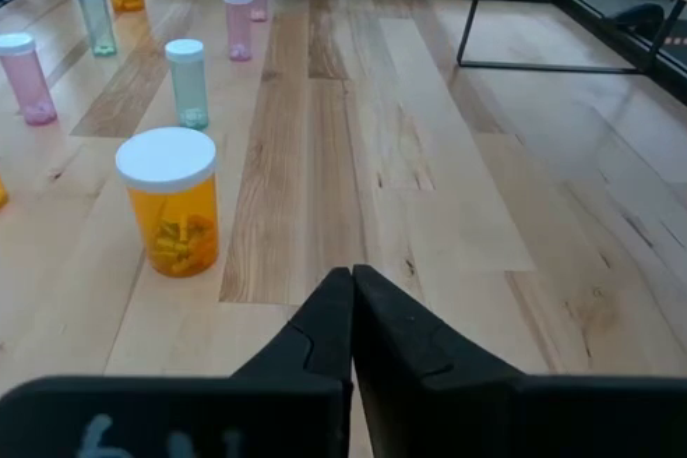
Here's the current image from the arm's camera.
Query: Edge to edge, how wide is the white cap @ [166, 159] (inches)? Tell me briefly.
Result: Measured across, the white cap @ [166, 159] comes to 2 inches.
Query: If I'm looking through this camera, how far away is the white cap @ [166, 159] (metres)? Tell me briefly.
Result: Along the camera's viewing axis, the white cap @ [166, 159] is 0.20 metres out.
